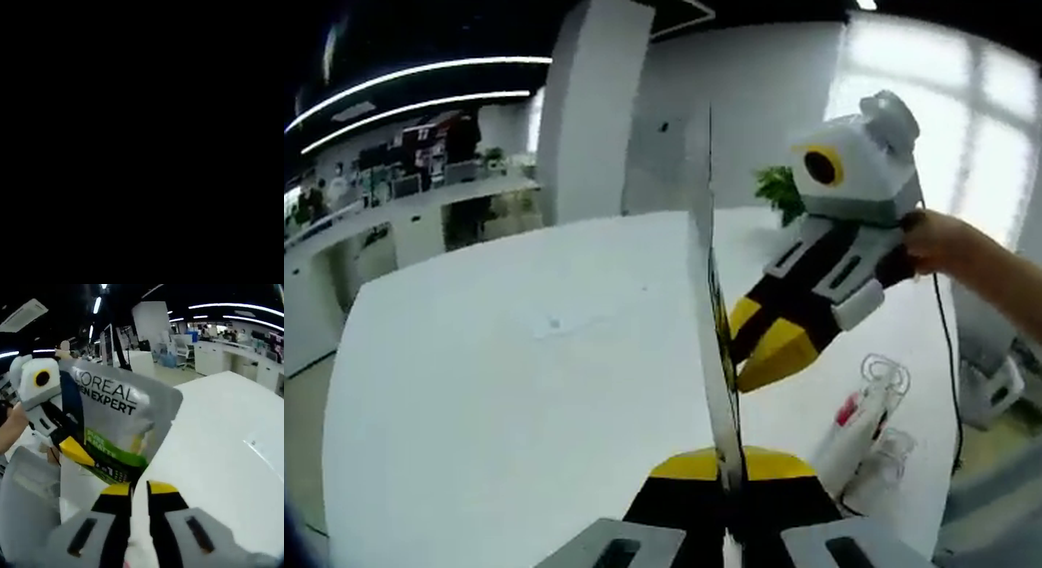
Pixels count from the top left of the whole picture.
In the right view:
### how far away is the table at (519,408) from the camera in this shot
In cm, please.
32.2 cm or so.

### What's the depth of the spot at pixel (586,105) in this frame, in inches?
About 86.4 in.

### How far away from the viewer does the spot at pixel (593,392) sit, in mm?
The spot at pixel (593,392) sits about 358 mm away.

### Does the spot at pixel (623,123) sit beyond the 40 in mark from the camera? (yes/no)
Yes

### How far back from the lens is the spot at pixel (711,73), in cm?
Approximately 240.7 cm.

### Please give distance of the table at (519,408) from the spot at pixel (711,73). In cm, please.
Approximately 303.4 cm.

